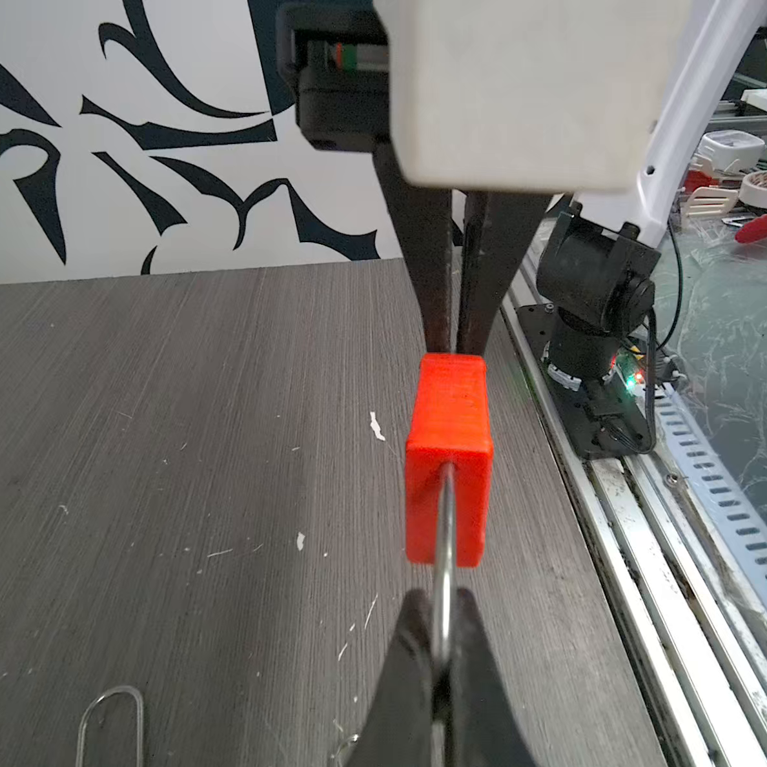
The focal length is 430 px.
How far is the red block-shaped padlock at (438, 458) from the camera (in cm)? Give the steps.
Physical span: about 1.9 cm
Opposite edges: (406, 456), (491, 462)
Span in pixels = sqrt((491 - 406)^2 + (462 - 456)^2) = 85 px
Depth = focal length * physical span / span in pixels = 430 * 1.9 / 85 = 9.6 cm
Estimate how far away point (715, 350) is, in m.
0.462
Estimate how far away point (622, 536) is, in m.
0.325
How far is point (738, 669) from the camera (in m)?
0.264
